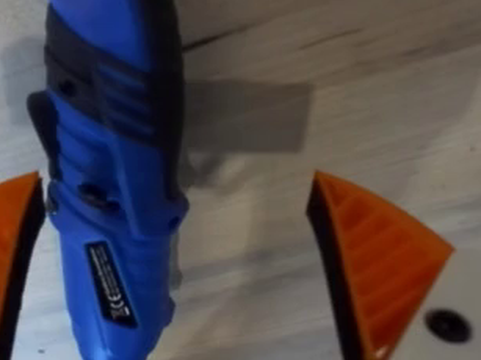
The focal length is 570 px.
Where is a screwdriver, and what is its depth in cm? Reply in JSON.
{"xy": [107, 144], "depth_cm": 20.9}
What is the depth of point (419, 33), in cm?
22.2
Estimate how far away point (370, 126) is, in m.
0.25
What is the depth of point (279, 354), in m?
0.34
